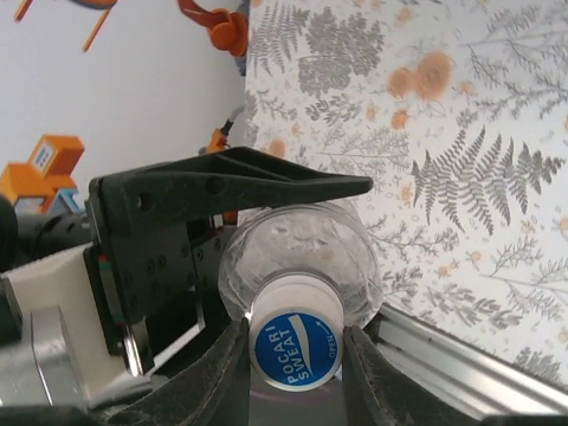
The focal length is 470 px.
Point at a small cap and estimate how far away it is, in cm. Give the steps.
Pixel: (297, 309)
Endpoints: (297, 275), (297, 391)
Span in pixels = 391 - 275 = 116 px
Actual span ≈ 3.6 cm
Distance = focal length × actual span / span in pixels = 470 × 3.6 / 116 = 14.6 cm
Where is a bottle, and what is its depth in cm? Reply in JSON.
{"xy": [299, 273], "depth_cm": 15.5}
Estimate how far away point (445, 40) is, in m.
0.46
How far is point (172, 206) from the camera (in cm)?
18.5
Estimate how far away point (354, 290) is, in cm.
17.3
